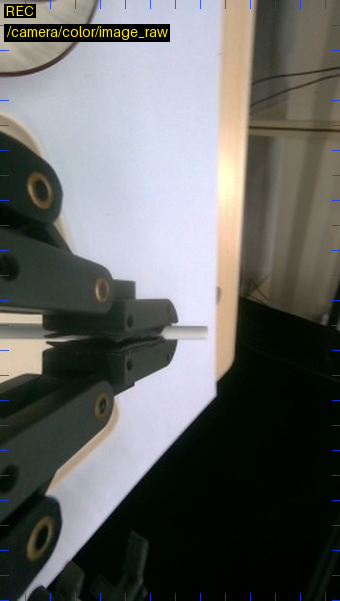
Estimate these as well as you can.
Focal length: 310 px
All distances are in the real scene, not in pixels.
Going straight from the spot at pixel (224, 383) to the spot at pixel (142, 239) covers 43.9 inches.
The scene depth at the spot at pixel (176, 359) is 19.8 inches.
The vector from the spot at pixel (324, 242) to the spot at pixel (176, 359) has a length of 52.1 inches.
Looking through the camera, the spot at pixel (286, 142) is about 54.2 inches away.
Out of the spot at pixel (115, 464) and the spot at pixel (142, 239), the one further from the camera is the spot at pixel (115, 464).
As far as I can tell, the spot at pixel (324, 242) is 59.7 inches from the camera.
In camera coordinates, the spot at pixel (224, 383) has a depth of 52.8 inches.
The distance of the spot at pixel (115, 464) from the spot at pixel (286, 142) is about 57.3 inches.
